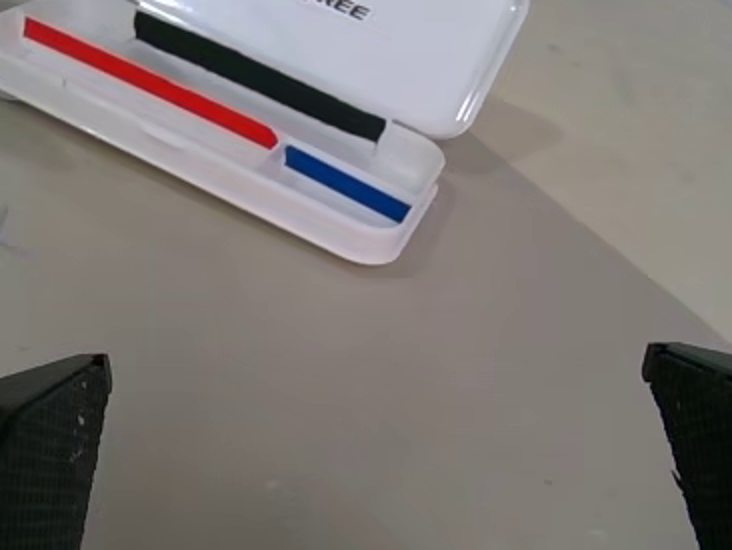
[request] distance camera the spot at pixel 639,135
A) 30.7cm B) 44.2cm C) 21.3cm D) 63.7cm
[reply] B
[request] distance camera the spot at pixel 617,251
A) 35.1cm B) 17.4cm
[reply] A
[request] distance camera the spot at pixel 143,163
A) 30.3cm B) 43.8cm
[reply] A
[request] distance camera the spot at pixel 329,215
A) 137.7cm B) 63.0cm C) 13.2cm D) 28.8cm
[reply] D
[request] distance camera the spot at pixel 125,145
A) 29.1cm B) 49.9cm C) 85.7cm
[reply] A
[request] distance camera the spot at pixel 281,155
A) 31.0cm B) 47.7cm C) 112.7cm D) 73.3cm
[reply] A
